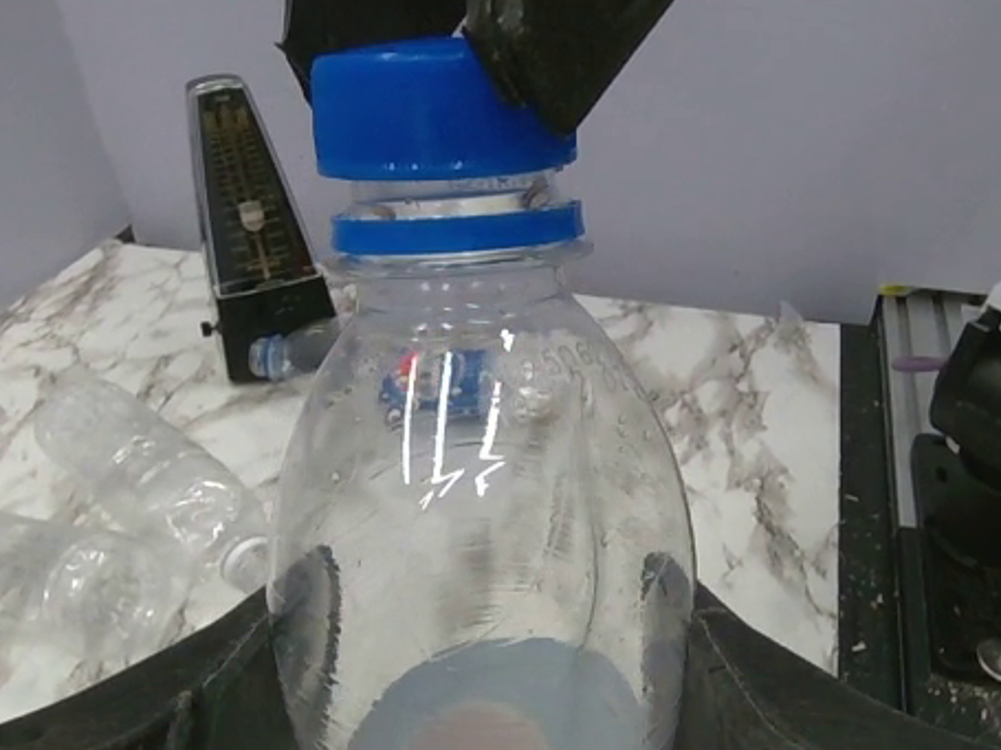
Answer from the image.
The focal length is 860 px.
Using the wrist camera's axes, express the position of the blue-labelled bottle at column 482, row 572 relative to the blue cap at column 414, row 108 as left/right, up/down and forward/back distances. [cm] Use signs: + is right and down and forward.
[1, 5, 1]
Is a gripper opening of 2.5 centimeters too small to fit around the blue cap at column 414, row 108?
no
